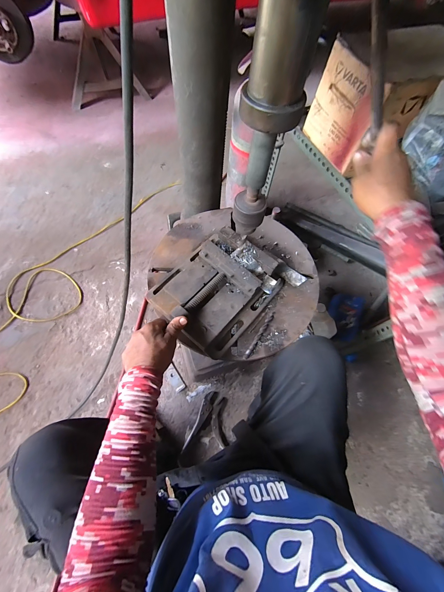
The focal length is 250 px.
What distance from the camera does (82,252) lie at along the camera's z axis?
41.74 inches

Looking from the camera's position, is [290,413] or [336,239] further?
[336,239]

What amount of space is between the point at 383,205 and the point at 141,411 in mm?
411

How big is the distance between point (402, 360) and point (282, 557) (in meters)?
0.254

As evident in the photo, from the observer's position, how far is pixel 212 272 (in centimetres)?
54.7

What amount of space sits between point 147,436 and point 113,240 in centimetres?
93.4

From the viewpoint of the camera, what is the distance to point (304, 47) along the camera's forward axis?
8.46 inches

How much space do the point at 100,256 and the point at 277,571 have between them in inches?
42.37

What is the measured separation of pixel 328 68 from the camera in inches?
21.30

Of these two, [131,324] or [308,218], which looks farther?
[308,218]

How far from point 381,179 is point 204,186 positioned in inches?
15.60

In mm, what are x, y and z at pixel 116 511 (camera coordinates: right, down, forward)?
(-116, 235, 275)

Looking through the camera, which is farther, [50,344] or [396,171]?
[50,344]

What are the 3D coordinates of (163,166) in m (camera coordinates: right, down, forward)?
(-0.314, -0.700, 1.341)

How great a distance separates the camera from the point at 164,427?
2.602 feet

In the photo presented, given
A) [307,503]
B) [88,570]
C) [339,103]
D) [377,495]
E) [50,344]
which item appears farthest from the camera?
[50,344]

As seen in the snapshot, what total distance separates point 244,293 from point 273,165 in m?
0.535

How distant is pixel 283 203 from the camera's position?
1.285 metres

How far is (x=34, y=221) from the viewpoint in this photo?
3.661ft

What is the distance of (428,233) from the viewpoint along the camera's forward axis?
0.301m

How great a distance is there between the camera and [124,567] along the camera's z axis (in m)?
0.258

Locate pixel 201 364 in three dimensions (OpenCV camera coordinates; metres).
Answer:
(-0.068, 0.225, 0.831)

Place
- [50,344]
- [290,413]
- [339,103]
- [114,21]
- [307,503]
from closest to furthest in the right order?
[307,503]
[290,413]
[339,103]
[50,344]
[114,21]
